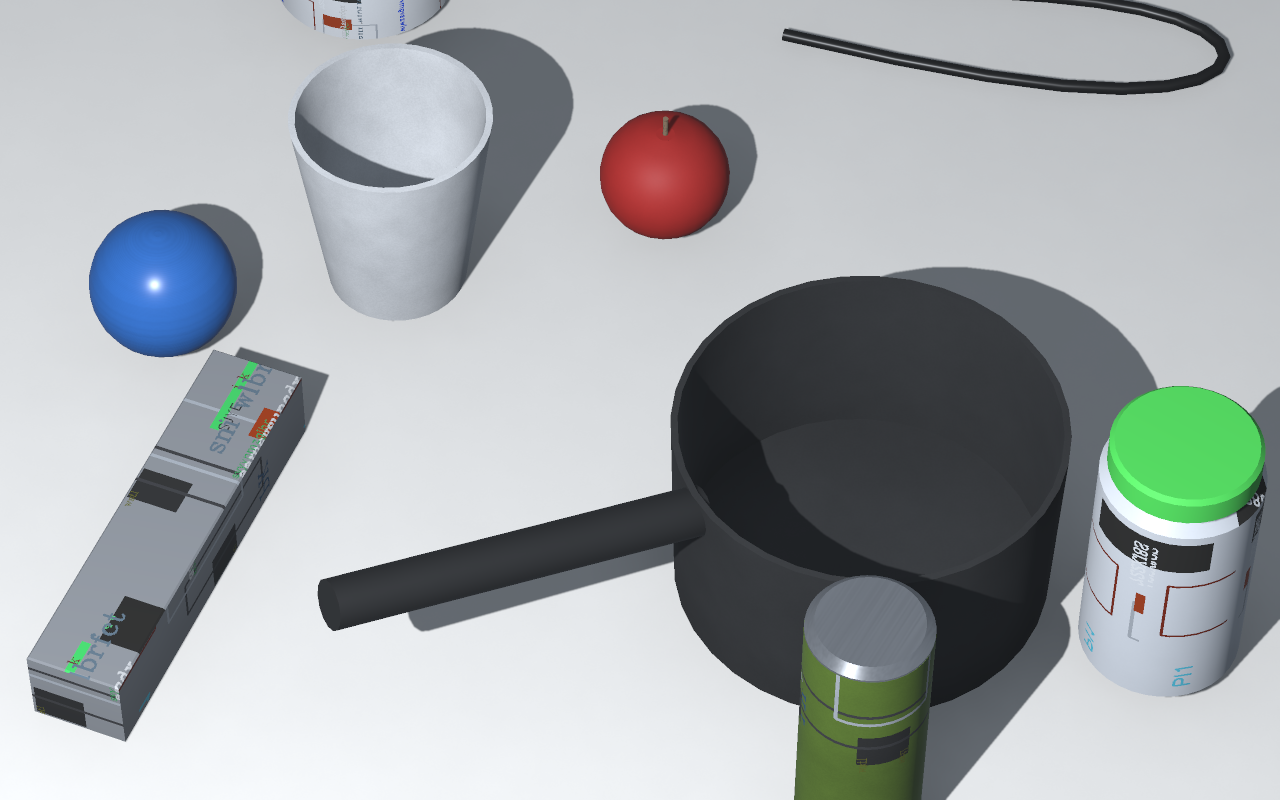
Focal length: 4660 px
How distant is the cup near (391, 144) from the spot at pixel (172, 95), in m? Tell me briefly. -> Straight line: 0.14 m.
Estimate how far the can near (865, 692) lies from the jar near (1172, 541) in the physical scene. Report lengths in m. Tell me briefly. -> Estimated: 0.15 m.
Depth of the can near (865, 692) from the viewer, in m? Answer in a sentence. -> Its depth is about 1.85 m.
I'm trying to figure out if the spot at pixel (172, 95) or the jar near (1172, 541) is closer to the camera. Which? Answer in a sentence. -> The jar near (1172, 541) is the nearer one.
